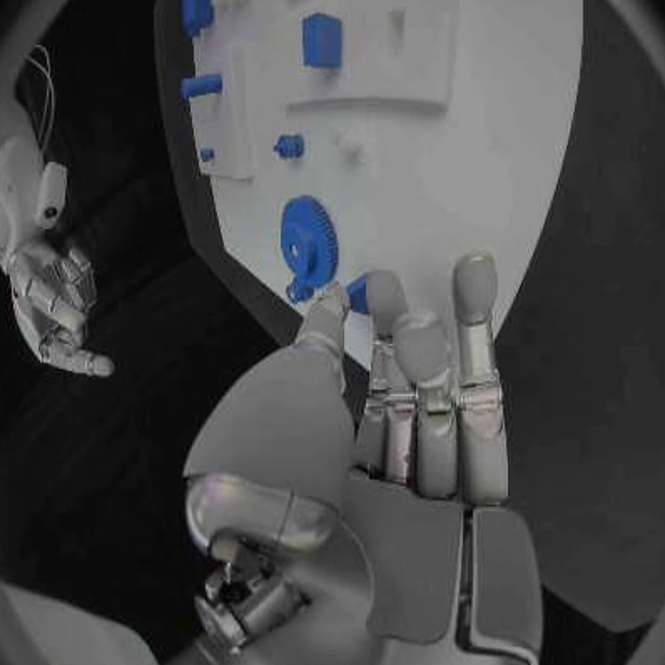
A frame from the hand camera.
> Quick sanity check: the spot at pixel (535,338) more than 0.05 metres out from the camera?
yes
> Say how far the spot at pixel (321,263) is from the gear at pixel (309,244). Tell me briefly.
Estimated: 0.014 metres.
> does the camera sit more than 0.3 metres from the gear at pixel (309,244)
no
